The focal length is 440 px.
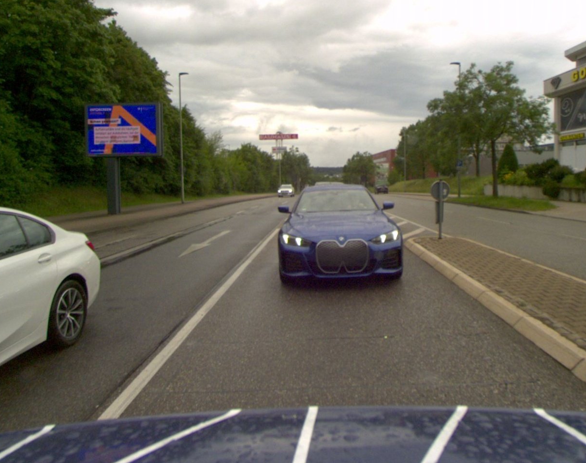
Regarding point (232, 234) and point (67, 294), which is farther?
point (232, 234)

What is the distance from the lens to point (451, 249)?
29.5 feet

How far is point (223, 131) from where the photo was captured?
5859 centimetres

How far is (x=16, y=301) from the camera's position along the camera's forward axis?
3790 mm

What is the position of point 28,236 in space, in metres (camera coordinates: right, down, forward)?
(-2.50, 0.03, 4.34)

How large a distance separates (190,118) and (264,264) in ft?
134

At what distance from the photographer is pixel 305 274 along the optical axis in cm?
619

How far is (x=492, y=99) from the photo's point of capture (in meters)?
23.6

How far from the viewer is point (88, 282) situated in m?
4.95

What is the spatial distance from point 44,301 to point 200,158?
47209 millimetres

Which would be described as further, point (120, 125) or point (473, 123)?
point (473, 123)

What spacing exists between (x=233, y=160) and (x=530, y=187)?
163ft

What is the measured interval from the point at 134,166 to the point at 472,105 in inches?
1052

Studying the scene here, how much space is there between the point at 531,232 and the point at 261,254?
8.32 metres

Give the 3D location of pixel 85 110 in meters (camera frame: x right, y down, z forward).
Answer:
(-12.08, -7.11, 25.75)

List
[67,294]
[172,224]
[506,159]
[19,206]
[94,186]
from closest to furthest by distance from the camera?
1. [67,294]
2. [172,224]
3. [19,206]
4. [94,186]
5. [506,159]

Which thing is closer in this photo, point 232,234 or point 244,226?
point 232,234

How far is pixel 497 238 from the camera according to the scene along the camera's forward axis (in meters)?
11.8

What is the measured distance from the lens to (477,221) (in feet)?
54.3

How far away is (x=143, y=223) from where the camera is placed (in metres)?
19.3

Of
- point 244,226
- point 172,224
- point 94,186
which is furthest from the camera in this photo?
point 94,186

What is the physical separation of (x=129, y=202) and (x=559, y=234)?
96.4 ft

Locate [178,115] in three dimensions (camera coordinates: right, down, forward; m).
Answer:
(-10.85, -11.15, 41.60)
